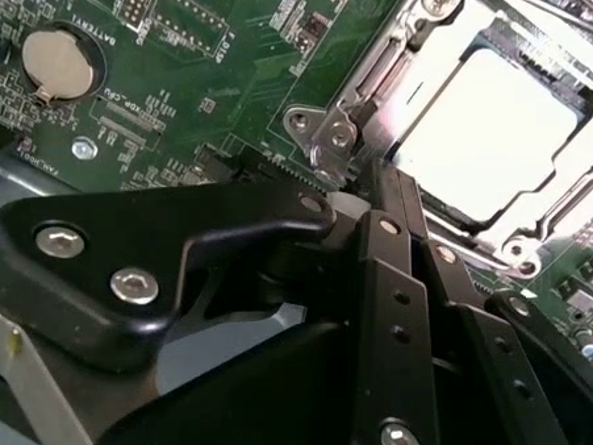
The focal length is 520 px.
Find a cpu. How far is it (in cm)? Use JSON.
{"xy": [492, 130], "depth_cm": 15.0}
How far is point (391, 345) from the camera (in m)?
0.079
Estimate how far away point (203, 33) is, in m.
0.147
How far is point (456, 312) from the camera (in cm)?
9.9
